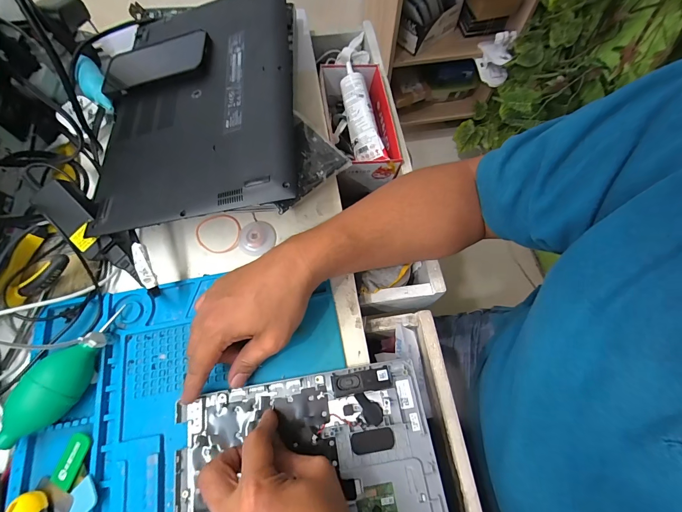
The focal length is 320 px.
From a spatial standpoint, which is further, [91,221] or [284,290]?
[91,221]

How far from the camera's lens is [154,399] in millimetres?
327

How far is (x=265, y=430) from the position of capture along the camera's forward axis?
0.274 meters

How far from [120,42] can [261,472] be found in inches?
25.20

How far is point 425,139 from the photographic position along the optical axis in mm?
1372

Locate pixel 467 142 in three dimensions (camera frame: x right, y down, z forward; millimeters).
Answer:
(458, -414, 1170)

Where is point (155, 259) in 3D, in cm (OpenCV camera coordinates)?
(-22.4, 0.5, 39.0)

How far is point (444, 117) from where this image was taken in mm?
1261

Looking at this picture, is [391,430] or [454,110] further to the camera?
[454,110]

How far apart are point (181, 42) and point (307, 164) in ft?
0.871

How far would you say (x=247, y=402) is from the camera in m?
0.322

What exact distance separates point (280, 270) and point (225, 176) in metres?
0.121

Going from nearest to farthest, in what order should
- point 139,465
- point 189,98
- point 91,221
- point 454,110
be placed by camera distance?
point 139,465, point 91,221, point 189,98, point 454,110

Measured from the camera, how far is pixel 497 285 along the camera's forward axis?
1083mm

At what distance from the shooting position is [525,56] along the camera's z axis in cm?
87.5

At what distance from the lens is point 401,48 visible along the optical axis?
1.035 meters

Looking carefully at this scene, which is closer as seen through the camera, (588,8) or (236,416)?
(236,416)

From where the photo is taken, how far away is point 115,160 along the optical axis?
1.267 ft

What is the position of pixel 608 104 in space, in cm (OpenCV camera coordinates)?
(20.9, -11.8, 25.2)

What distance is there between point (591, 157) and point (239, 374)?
1.156 ft

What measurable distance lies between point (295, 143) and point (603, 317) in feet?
1.103

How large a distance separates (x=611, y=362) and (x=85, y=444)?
451 mm

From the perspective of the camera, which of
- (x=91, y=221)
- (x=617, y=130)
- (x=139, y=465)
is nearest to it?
(x=617, y=130)
